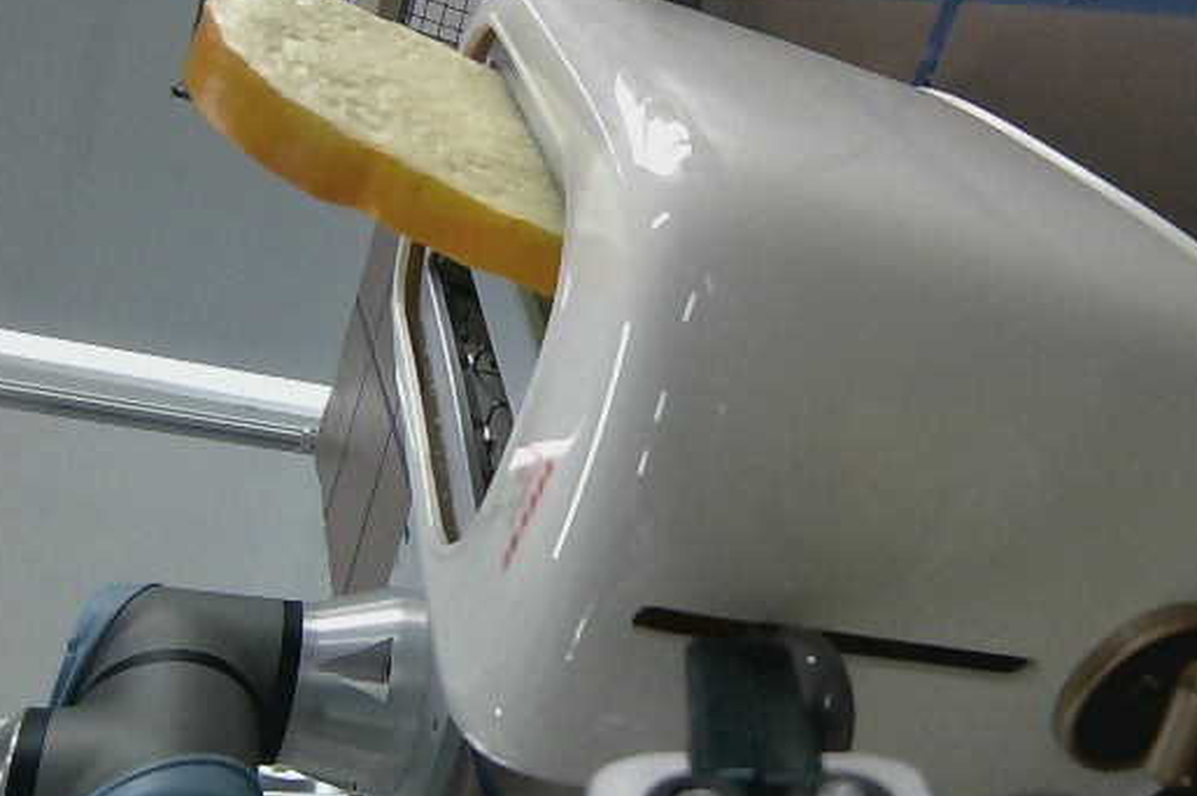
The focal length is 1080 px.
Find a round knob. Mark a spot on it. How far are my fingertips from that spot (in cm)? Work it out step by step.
Where the fingertips would meet: pixel (741, 718), depth: about 16.0 cm
Round knob: pixel (1142, 697), depth: about 19.7 cm
Forward = object depth - fingertip depth = 19.7 - 16.0 = 3.7 cm
Right of the fingertips: about 7.6 cm
Down from the fingertips: about 1.0 cm
Straight-line distance = sqrt(forward^2 + right^2 + down^2) = sqrt(3.7^2 + 7.6^2 + 1.0^2) = 8.5 cm
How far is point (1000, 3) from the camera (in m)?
0.360
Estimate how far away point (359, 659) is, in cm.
75.8
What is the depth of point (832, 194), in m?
0.176
